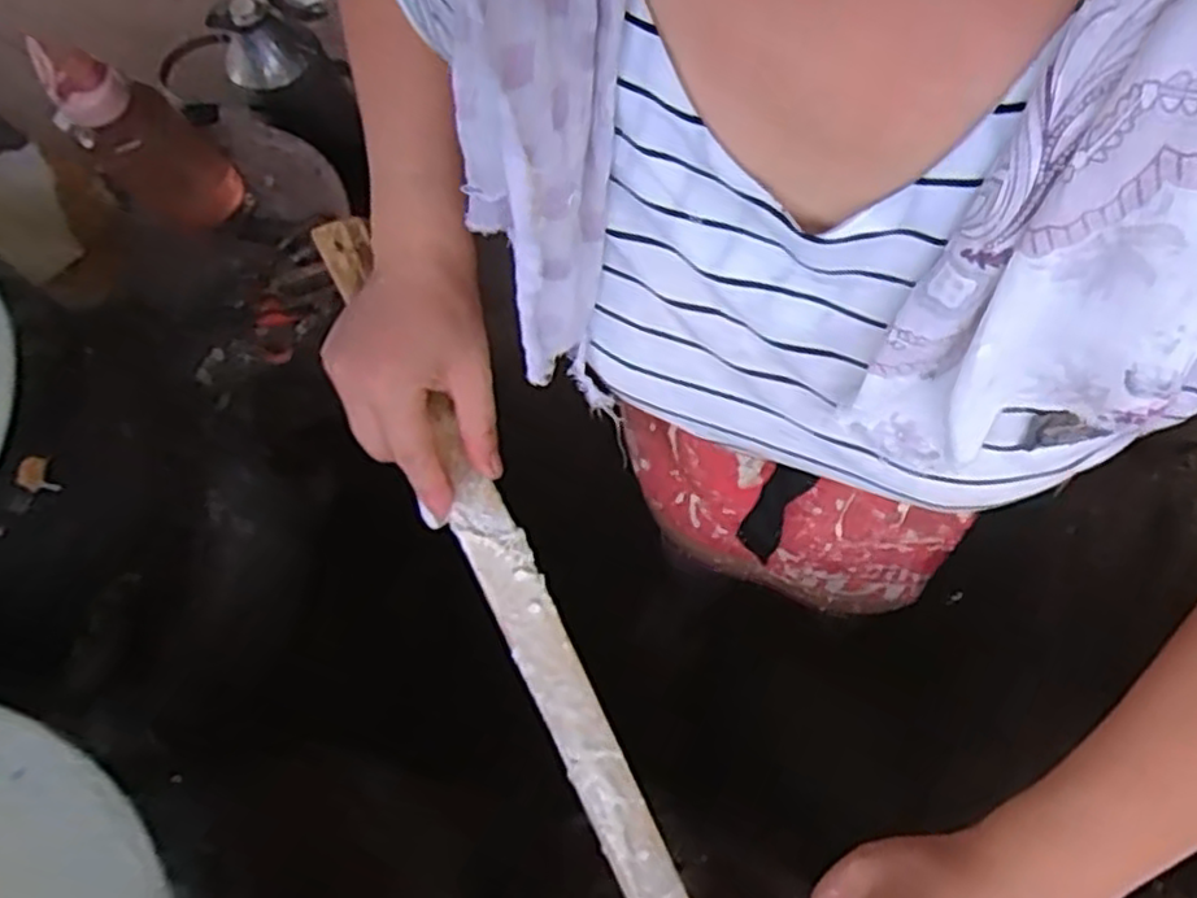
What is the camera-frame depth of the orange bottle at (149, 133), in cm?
97.4
